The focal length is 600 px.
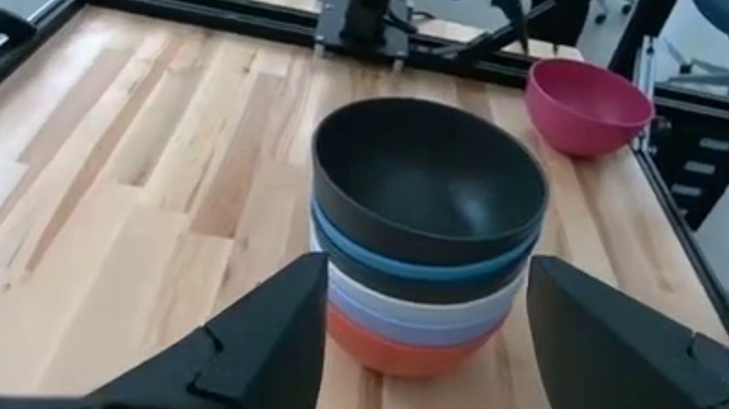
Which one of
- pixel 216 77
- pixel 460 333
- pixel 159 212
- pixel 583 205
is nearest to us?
pixel 460 333

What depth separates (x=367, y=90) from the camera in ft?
2.49

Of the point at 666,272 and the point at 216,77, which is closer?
the point at 666,272

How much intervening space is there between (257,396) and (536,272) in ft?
0.17

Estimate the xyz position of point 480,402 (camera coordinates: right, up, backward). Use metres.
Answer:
(0.085, -0.144, -0.441)

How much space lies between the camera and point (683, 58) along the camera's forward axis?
3509mm

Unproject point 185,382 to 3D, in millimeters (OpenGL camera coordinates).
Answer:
(-19, -18, -64)

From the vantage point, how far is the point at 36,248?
18.69 inches

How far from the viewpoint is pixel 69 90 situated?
639mm

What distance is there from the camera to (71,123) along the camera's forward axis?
1.964 feet

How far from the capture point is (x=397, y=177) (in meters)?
0.44

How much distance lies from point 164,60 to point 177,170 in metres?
0.21

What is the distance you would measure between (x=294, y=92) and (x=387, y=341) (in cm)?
42.0

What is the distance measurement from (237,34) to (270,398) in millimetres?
791

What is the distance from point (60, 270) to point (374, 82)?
446 millimetres

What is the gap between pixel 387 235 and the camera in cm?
32.8

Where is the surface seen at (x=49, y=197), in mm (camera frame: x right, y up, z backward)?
(-267, 6, -517)

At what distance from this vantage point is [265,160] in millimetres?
610

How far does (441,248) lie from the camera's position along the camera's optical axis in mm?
329

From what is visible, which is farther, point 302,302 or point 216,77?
point 216,77

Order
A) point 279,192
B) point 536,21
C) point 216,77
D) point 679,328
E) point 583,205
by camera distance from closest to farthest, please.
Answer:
point 679,328, point 279,192, point 583,205, point 216,77, point 536,21

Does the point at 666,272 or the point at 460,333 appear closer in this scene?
the point at 460,333

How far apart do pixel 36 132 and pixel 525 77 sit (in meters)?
0.60
